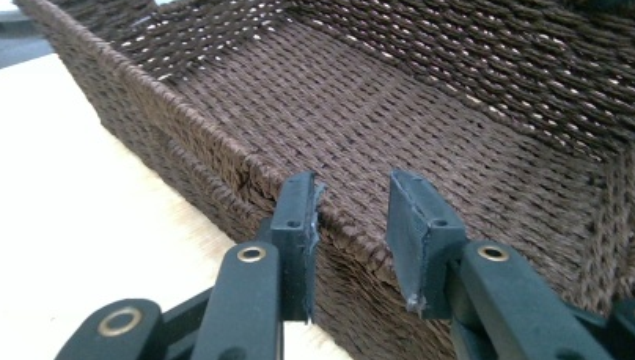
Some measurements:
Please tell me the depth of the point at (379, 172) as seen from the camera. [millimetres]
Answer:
265 millimetres.
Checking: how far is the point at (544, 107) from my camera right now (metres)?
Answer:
0.29 metres.
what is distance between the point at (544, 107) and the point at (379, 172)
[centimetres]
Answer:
16 centimetres.
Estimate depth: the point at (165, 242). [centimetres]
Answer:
23 centimetres.
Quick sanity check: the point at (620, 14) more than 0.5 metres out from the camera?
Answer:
No.
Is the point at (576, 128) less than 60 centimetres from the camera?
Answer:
Yes.
